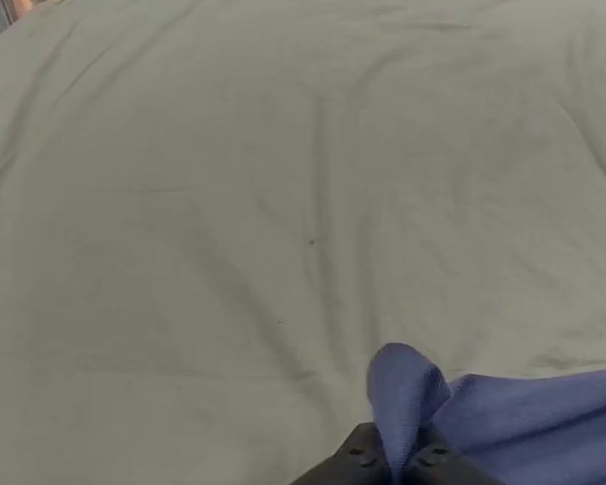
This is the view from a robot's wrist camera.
Question: how much farther is pixel [401, 207] compared to pixel [70, 337]
In cm, please.
Answer: 3 cm

Question: Would you say pixel [417, 310] or pixel [447, 31] is farther from the camera?
Answer: Pixel [447, 31]

Question: Pixel [420, 461] and pixel [404, 269]: which one is nearer to the camera?
Answer: Pixel [420, 461]

Question: Tell me the distance from the viewpoint to pixel [226, 444]. In cm, please.
Answer: 16 cm

